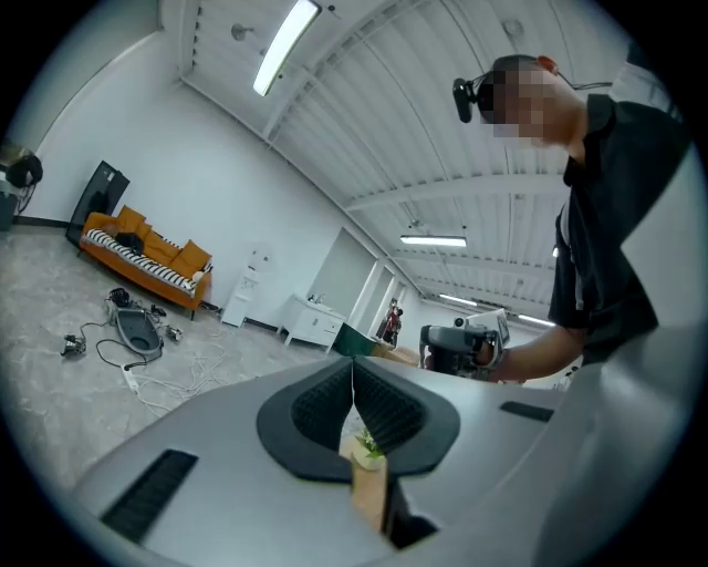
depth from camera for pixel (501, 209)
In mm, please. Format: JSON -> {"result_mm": 1640}
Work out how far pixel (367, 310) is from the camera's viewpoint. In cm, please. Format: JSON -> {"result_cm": 461.0}
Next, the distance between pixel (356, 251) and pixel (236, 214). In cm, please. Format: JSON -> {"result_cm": 259.9}
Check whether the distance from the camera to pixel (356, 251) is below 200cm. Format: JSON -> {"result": false}
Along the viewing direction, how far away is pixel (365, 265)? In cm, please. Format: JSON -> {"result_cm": 420.3}
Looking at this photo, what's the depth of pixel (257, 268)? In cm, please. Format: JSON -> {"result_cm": 223.9}
